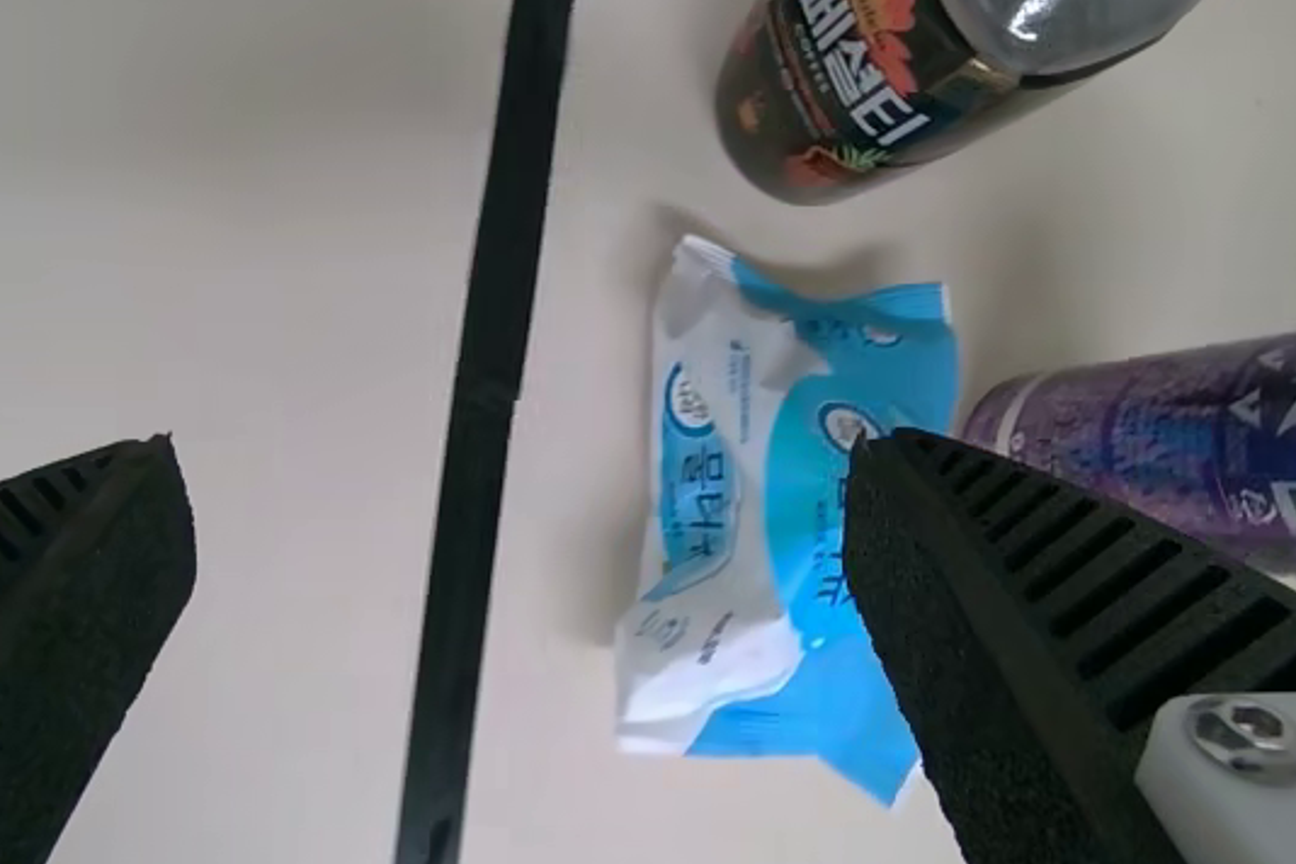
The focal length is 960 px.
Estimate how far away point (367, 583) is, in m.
0.267
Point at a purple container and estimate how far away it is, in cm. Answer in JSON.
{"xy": [1192, 438], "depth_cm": 22.2}
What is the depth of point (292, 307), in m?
0.269
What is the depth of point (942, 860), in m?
0.298
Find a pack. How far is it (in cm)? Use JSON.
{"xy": [792, 523], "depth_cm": 23.0}
